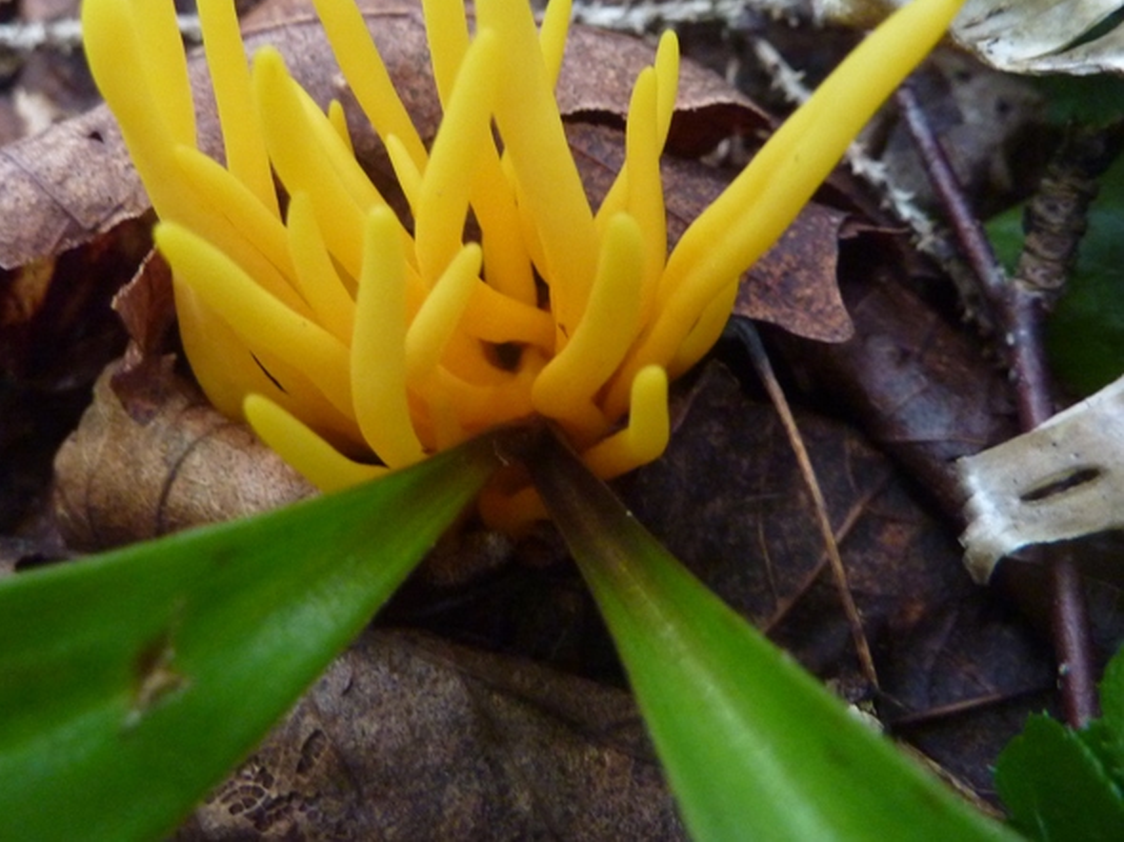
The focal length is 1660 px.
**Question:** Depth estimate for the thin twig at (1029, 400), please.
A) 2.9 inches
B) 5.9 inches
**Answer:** B

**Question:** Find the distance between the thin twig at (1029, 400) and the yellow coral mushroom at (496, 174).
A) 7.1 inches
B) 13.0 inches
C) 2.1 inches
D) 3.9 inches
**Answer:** C

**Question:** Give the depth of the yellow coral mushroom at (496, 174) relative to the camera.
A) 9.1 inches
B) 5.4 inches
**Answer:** B

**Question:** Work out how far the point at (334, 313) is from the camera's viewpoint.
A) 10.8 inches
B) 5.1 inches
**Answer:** B

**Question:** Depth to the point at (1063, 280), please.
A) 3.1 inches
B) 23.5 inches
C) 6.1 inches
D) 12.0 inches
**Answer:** C

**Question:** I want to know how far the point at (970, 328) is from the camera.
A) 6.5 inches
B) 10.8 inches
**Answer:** A

